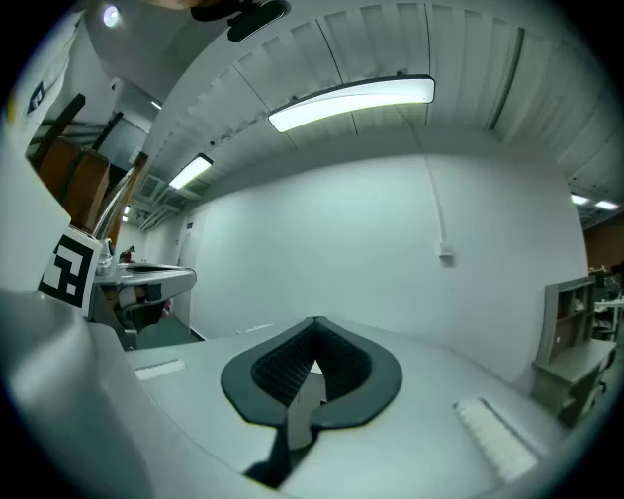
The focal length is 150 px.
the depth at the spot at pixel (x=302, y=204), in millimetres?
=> 1442 mm
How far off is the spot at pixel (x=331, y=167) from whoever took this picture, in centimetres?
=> 139.9 cm
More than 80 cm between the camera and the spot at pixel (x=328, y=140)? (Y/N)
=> Y
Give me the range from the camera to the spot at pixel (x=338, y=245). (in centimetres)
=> 117.4 cm
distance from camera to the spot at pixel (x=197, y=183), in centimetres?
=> 266.0 cm
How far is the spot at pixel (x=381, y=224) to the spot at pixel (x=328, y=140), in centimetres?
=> 124.1 cm
